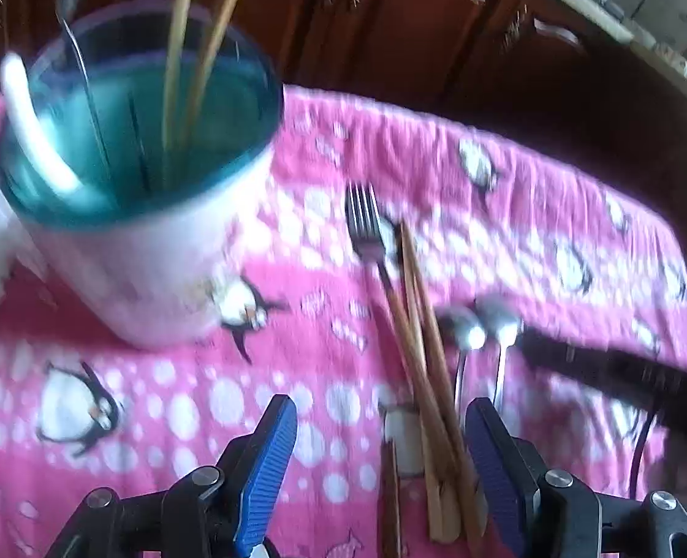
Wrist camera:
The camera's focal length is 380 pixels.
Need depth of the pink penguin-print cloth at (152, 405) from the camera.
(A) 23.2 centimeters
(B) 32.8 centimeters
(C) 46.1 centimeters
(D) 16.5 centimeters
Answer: D
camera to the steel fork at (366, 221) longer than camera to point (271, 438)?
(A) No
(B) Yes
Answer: B
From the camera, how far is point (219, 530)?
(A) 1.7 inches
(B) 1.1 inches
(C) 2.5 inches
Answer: C
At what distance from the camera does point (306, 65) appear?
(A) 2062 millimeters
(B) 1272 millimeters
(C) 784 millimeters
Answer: C
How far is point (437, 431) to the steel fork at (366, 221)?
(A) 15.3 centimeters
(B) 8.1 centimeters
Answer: A
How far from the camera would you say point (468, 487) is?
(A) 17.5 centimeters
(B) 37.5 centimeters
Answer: A
